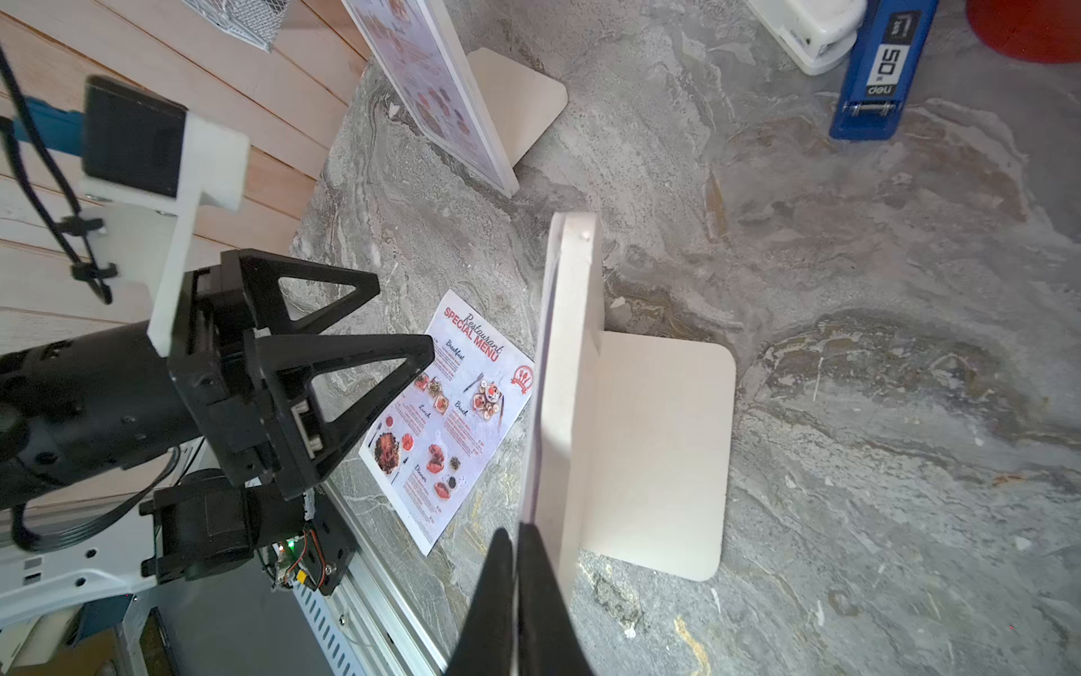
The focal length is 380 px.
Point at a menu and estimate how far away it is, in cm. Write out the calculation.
Pixel: (433, 440)
Opposite edges: (389, 500), (497, 330)
Size in pixels = √((497 - 389)² + (500 - 330)²) = 201 px
Physical size ≈ 20.6 cm
Distance from the camera = focal length × physical size / size in pixels = 380 × 20.6 / 201 = 38.9 cm
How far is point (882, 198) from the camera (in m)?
0.234
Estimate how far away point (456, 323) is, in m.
0.387
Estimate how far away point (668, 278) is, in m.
0.292
